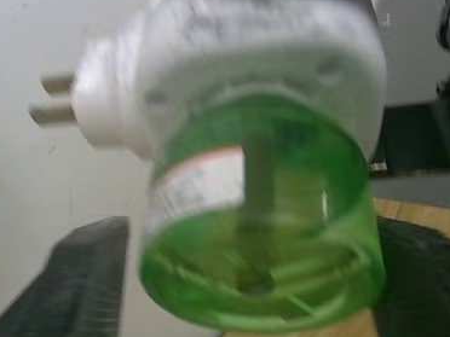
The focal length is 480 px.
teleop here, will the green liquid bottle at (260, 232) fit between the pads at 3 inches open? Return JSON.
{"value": true}
